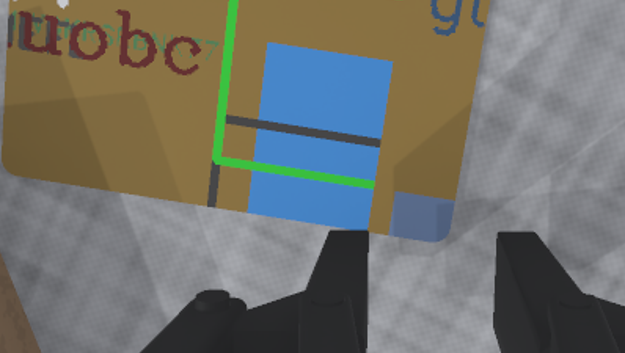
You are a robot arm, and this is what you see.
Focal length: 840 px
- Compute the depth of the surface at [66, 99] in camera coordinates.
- 16.0 centimeters
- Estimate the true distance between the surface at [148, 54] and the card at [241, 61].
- 1.7 centimeters
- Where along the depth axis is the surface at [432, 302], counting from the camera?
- 16.2 centimeters
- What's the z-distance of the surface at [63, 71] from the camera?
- 15.9 centimeters
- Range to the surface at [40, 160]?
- 16.4 centimeters
